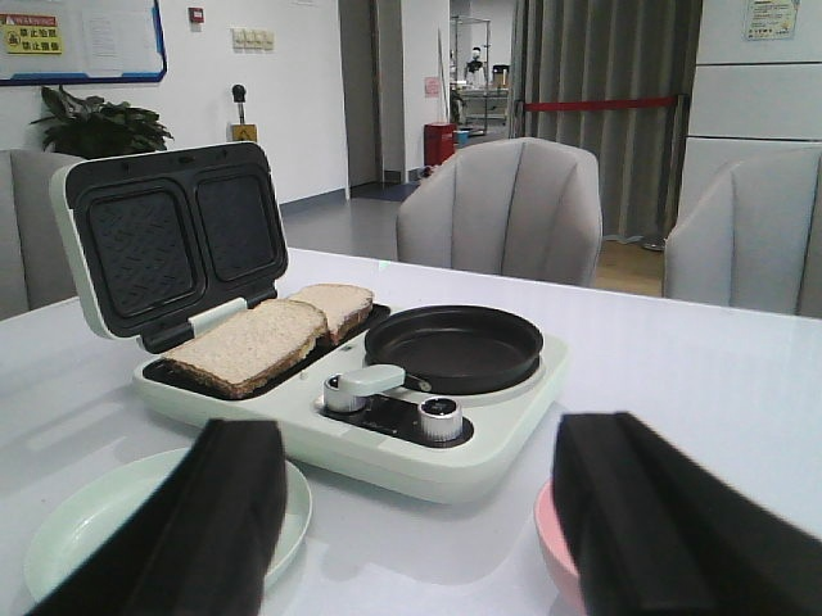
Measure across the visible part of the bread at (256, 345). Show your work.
True size: about 13.5 cm
Endpoints: (195, 379), (320, 310)
Size in pixels = sqrt((320 - 195)^2 + (379 - 310)^2) = 143 px
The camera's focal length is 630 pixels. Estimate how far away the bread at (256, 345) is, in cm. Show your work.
Distance = focal length * true size / size in pixels = 630 * 13.5 / 143 = 59.5 cm
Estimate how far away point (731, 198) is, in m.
1.218
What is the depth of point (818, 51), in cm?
269.2
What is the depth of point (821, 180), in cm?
119.0
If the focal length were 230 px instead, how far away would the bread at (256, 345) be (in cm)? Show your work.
Distance = focal length * true size / size in pixels = 230 * 13.5 / 143 = 21.7 cm
